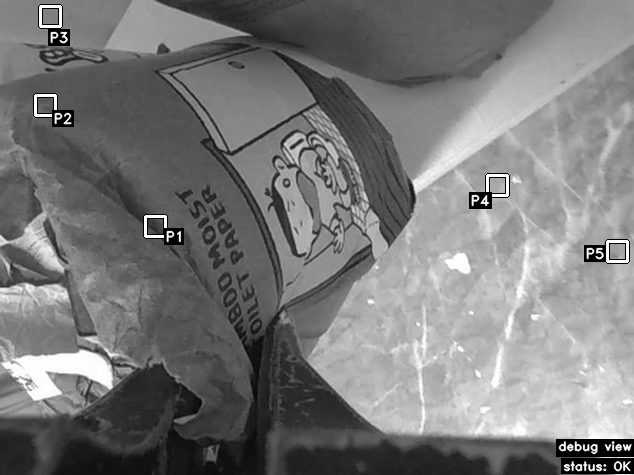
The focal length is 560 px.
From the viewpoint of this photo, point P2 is 10.5 cm away.
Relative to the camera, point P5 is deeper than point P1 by 16.0 cm.
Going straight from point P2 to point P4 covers 23.9 cm.
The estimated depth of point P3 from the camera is 42.8 cm.
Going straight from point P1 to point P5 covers 23.2 cm.
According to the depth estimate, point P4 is 29.5 cm from the camera.
